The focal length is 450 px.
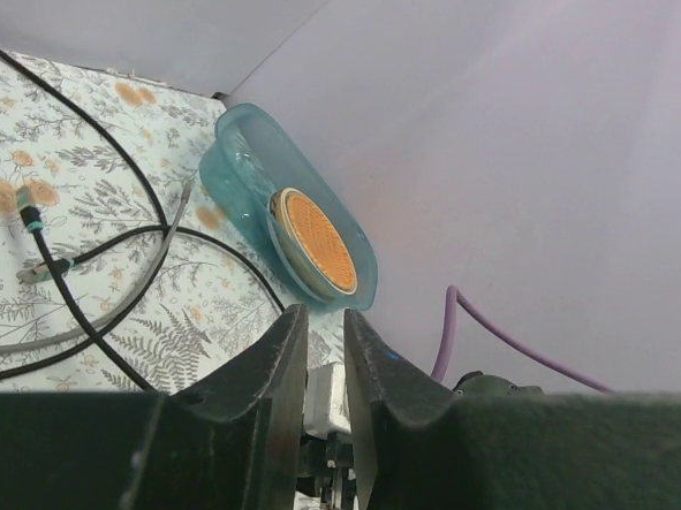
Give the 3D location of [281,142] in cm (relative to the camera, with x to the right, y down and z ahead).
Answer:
(-10.4, -20.0, 80.3)

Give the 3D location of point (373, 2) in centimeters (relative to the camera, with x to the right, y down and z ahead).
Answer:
(5.8, -43.5, 78.2)

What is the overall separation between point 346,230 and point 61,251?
1.719ft

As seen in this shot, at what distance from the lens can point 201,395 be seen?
2.95 inches

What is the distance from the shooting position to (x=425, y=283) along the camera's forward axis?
0.84 m

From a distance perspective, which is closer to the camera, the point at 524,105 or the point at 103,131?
the point at 103,131

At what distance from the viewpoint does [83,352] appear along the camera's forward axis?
1.194 feet

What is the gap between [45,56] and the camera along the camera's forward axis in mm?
522

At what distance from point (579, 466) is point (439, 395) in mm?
48

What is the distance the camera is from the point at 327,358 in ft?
2.22

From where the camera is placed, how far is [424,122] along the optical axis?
31.13 inches

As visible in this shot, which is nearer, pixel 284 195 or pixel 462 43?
pixel 284 195

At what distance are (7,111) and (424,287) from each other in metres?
0.66

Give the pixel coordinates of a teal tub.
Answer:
(240, 167)

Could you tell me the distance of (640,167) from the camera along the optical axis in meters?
0.69

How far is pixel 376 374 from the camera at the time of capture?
0.09 meters

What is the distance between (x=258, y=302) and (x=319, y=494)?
302mm

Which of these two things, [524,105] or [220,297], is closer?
[220,297]
